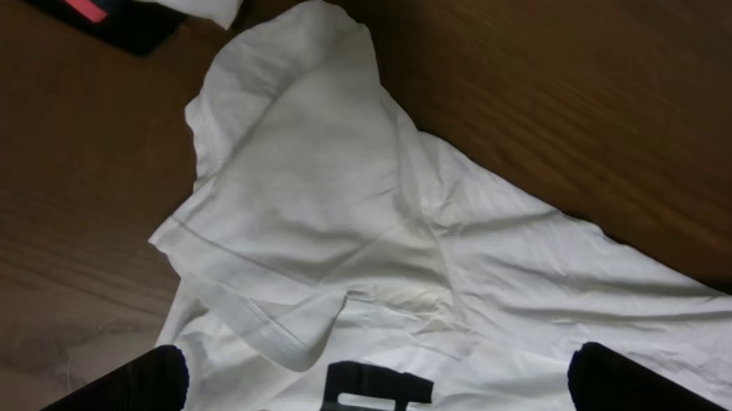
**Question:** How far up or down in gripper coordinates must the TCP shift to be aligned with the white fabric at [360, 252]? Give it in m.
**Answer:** down by 0.071

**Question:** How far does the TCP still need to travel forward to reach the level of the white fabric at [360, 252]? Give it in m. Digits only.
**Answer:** 0.174

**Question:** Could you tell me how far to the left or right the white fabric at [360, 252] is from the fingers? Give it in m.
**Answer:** left by 0.013

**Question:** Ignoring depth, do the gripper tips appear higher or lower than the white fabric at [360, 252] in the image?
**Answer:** lower

